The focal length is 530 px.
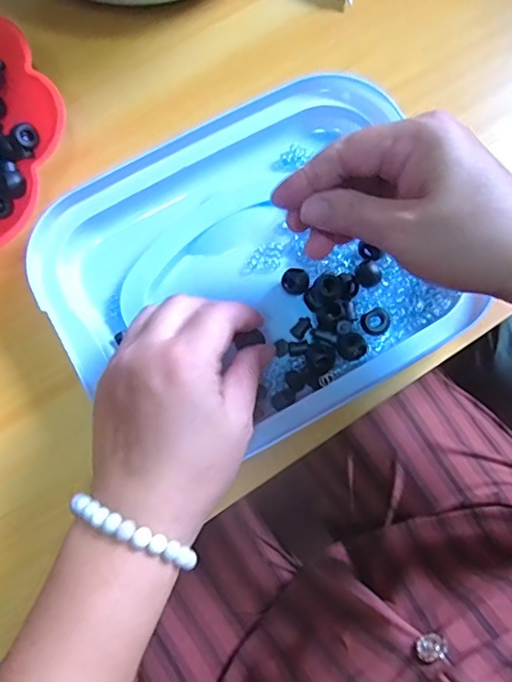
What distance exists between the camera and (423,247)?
0.788ft

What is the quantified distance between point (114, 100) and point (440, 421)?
348mm

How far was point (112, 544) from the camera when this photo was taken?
0.228 metres

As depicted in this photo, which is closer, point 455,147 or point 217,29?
point 455,147

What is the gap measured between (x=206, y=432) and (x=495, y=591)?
17.7 centimetres

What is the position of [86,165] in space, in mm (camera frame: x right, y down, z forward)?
(-121, -125, 378)

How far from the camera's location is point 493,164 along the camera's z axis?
0.753ft

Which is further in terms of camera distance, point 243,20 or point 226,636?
point 243,20

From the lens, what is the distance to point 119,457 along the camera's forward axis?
24.7 cm

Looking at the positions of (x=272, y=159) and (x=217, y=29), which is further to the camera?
(x=217, y=29)

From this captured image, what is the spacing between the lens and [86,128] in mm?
390

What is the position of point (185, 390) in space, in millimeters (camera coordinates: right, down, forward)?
(-32, 23, 242)

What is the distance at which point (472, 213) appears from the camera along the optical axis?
0.225m

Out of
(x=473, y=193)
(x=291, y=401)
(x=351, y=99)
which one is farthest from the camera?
(x=351, y=99)

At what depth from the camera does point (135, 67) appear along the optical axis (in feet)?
1.342

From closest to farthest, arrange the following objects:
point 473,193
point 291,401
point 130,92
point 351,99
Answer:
point 473,193, point 291,401, point 351,99, point 130,92

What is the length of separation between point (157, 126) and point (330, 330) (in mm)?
203

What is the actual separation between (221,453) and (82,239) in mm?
184

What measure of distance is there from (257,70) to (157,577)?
36.7cm

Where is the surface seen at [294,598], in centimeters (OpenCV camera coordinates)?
(2.8, 18.4, 37.9)

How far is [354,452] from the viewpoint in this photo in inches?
16.11

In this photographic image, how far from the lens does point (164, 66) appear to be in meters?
0.410

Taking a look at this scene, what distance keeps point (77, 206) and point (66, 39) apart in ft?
0.549
